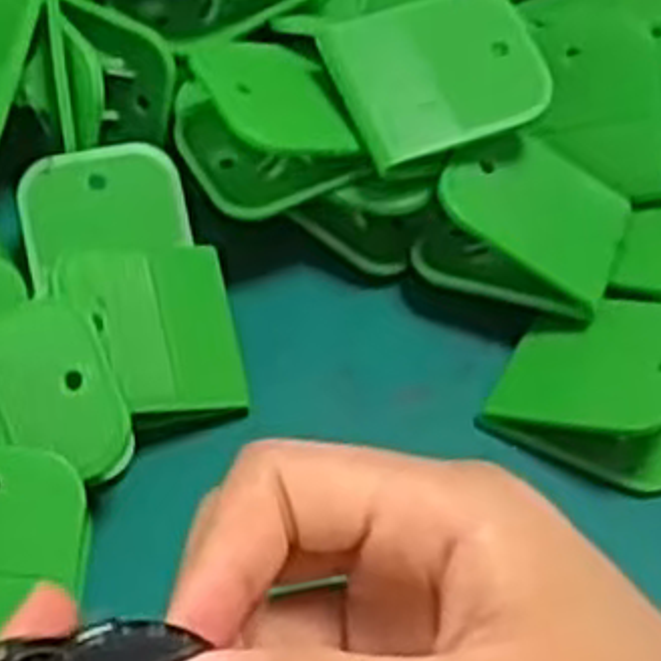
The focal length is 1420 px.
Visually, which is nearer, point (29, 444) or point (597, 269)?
point (29, 444)

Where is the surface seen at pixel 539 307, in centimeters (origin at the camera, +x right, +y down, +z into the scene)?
(5.8, -0.6, 40.1)

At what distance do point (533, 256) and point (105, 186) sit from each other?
12.1 centimetres

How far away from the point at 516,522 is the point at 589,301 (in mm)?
160

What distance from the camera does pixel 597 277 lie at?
1.314 ft

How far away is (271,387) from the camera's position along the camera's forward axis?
0.403m

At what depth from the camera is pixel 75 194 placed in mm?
399

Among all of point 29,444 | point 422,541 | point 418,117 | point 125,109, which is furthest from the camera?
point 125,109

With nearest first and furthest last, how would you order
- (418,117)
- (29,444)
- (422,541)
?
(422,541) → (29,444) → (418,117)

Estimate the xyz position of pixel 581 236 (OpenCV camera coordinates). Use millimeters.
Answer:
(70, -26, 407)

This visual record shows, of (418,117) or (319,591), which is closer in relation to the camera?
(319,591)

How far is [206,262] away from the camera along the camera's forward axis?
0.398 m

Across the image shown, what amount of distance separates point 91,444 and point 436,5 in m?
0.160

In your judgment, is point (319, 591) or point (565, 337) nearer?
point (319, 591)

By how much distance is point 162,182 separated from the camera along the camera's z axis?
1.331ft

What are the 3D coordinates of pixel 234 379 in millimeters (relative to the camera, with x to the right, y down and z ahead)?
(-26, 14, 388)

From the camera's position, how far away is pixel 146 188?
40.4cm

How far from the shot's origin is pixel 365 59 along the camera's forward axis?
0.397m

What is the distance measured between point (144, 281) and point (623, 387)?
0.425ft

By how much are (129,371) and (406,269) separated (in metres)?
0.092

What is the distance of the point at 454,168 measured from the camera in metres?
0.395

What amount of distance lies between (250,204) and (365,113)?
41 millimetres

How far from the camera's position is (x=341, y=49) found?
39.8cm
